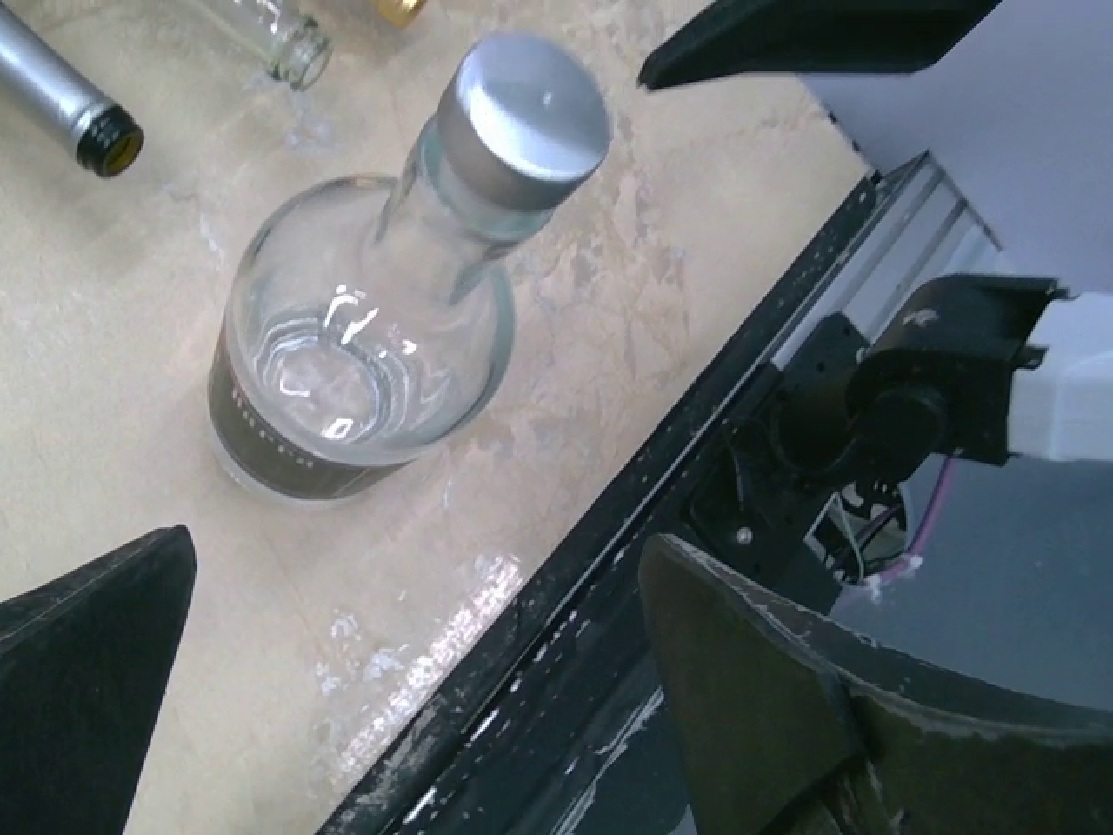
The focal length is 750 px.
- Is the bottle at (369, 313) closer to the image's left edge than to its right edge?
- Yes
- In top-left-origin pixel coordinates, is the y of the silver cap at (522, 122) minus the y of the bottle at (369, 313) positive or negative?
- Negative
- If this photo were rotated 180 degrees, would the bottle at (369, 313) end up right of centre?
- Yes
